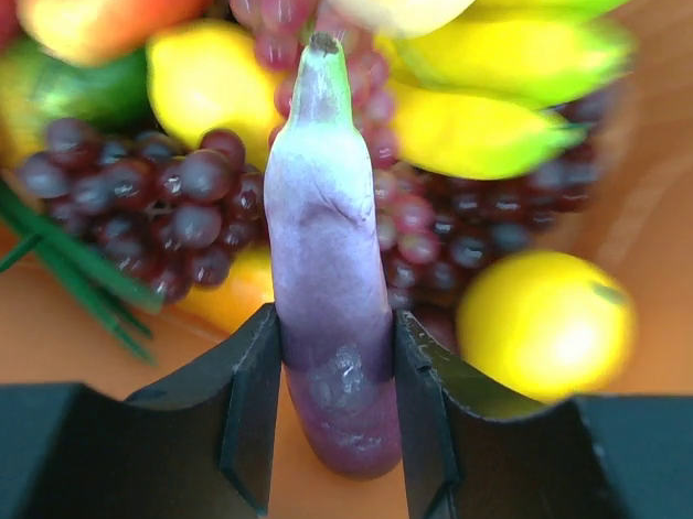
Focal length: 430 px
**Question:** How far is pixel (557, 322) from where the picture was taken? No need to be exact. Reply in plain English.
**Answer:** The range from the camera to pixel (557, 322) is 17 cm.

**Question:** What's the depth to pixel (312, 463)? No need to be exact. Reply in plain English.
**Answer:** Pixel (312, 463) is at a depth of 17 cm.

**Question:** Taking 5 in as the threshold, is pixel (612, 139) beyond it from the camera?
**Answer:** Yes.

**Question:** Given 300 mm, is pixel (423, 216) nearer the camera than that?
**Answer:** Yes.

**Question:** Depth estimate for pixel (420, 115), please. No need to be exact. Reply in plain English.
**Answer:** Pixel (420, 115) lies at roughly 19 cm from the camera.

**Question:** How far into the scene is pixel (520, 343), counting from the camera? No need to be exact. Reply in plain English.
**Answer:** In this image, the depth of pixel (520, 343) is roughly 18 cm.

